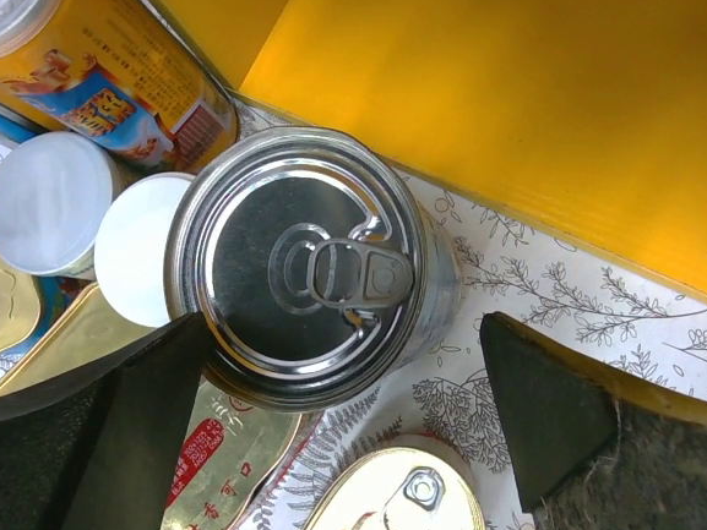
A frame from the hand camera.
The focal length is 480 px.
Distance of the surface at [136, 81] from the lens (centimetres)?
I'd say 19.9 centimetres.
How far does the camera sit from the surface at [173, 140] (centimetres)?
That's 23.5 centimetres.
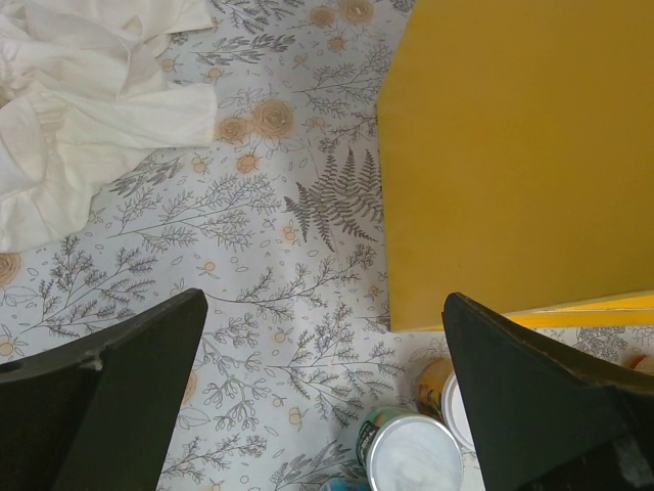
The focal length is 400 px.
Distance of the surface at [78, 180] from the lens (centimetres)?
I'd say 34.2 centimetres.
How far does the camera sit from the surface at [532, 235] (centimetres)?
That's 15.9 centimetres.
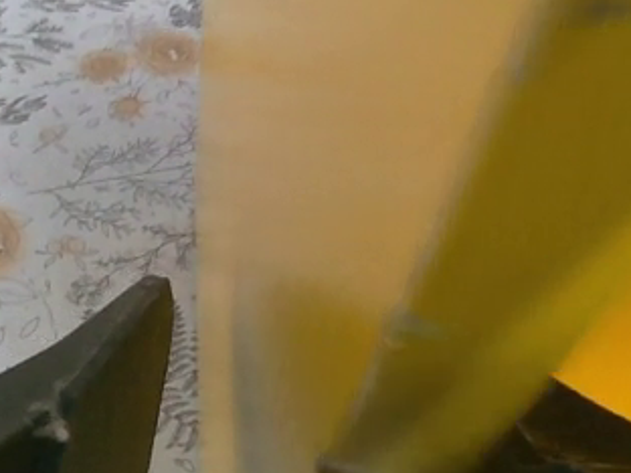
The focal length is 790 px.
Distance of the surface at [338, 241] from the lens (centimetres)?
I'd say 9.3 centimetres.
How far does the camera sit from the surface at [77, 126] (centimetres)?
That's 43.9 centimetres.
